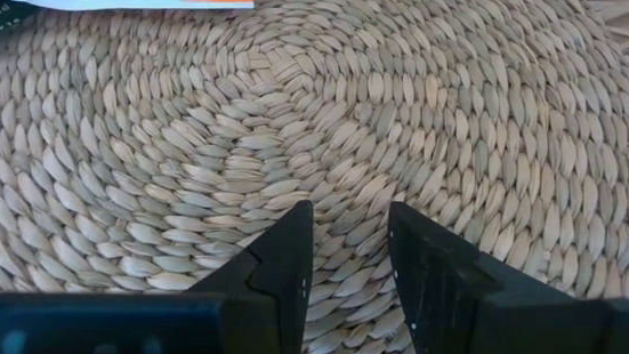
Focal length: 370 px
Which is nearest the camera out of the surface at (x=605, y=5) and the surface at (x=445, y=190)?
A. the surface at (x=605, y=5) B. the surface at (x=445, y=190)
B
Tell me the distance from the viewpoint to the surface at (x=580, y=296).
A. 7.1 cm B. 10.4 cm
B
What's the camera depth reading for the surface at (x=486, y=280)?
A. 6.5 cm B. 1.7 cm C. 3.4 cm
A
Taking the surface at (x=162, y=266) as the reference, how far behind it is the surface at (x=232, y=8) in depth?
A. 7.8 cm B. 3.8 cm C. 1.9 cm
B
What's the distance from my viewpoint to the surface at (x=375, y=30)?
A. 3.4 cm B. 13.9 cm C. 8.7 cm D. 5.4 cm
B
